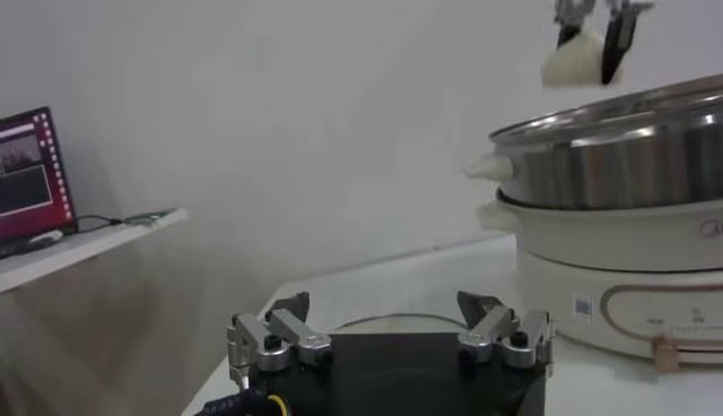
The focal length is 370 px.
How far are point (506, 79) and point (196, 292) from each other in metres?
0.80

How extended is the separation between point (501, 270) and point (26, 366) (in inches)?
48.34

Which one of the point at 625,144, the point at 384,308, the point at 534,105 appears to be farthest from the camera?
the point at 534,105

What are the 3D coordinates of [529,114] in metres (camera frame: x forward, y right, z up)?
(0.680, 0.302, 0.178)

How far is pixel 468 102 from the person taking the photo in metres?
0.69

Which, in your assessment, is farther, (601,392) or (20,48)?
(20,48)

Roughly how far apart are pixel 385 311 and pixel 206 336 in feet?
1.79

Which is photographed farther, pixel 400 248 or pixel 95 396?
pixel 95 396

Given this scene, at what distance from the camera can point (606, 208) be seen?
0.996 feet

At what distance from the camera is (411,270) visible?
683 mm

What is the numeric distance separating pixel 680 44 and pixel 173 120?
94.9 cm

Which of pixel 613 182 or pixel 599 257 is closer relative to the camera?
pixel 613 182

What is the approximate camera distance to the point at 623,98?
0.49m

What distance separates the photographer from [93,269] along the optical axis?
34.72 inches

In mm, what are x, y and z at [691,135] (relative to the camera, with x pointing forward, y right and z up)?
(260, 232, 54)

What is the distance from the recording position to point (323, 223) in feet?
2.55

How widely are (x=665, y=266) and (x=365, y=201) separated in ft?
1.72

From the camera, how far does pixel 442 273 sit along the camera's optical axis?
2.091 ft

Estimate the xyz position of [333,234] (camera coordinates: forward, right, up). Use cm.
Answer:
(78.0, -6.6, -4.8)

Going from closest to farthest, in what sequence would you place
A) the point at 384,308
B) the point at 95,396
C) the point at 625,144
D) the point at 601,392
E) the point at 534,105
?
the point at 625,144 → the point at 601,392 → the point at 384,308 → the point at 534,105 → the point at 95,396

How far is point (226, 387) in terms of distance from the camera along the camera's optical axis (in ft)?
1.51

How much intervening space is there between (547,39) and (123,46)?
81.5 centimetres

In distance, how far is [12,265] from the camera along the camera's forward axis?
47.5 centimetres
